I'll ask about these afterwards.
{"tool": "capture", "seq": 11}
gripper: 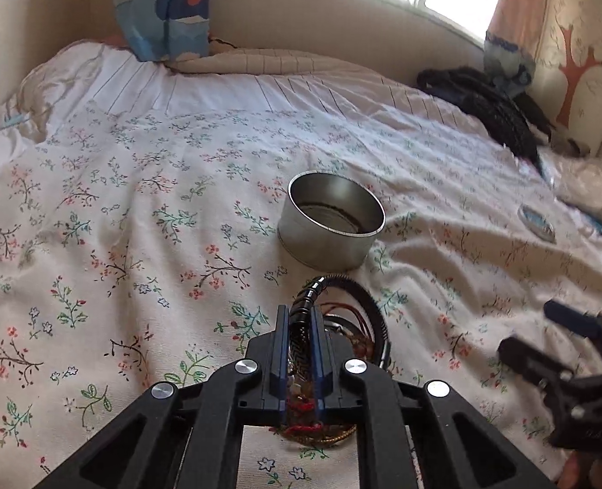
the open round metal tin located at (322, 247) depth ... 23.4 cm
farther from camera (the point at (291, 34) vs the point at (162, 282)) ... the point at (291, 34)
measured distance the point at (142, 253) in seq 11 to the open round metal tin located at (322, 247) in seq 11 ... 15.6 cm
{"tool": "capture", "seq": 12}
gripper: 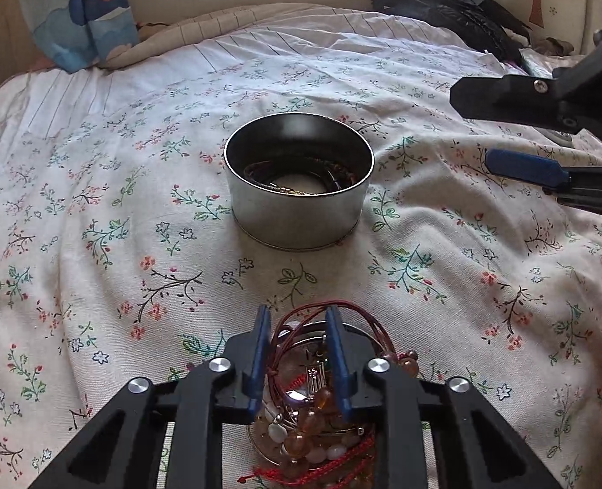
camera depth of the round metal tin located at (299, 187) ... 20.7 cm
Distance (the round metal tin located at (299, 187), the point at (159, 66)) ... 57.9 cm
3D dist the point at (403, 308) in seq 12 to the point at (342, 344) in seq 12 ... 7.0 cm
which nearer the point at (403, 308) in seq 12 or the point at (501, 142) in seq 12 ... the point at (403, 308) in seq 12
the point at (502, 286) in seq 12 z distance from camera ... 13.6 cm
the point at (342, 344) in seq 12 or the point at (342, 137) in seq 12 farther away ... the point at (342, 137) in seq 12
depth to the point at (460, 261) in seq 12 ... 15.8 cm
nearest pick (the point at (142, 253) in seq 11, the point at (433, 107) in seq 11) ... the point at (142, 253) in seq 11
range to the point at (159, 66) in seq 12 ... 48.1 cm
